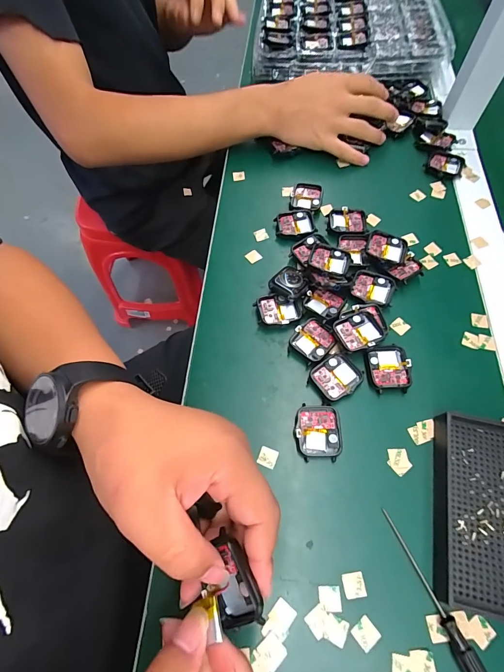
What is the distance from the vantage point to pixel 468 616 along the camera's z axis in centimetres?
24.3

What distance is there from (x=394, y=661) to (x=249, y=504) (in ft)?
0.575

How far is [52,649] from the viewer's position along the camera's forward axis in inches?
8.17

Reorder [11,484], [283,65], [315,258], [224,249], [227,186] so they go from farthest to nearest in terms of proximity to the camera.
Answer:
1. [283,65]
2. [227,186]
3. [224,249]
4. [315,258]
5. [11,484]

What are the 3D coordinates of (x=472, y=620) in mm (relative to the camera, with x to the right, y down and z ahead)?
(157, 203, 242)

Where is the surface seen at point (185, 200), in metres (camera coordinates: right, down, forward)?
(-0.133, -0.273, 0.685)

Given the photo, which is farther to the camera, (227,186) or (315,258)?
(227,186)

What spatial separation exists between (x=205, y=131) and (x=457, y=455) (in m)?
0.464

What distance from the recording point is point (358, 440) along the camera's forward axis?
0.298 metres

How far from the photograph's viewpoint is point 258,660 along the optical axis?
0.770 feet

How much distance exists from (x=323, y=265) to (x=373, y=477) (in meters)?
0.211

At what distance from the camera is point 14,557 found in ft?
0.642

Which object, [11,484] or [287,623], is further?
[287,623]

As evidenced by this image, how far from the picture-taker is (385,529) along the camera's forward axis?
0.875 feet

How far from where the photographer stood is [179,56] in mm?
739

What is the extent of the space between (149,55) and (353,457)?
67.7cm

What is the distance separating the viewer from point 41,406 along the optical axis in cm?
22.2

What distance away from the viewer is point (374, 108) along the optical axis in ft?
1.406

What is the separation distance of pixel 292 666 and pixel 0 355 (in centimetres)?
30.1

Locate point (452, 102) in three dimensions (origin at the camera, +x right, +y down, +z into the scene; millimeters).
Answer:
(274, -319, 464)

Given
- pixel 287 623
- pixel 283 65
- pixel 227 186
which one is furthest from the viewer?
pixel 283 65

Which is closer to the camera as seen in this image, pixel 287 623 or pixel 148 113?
pixel 287 623

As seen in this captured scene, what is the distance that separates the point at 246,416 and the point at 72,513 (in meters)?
0.151
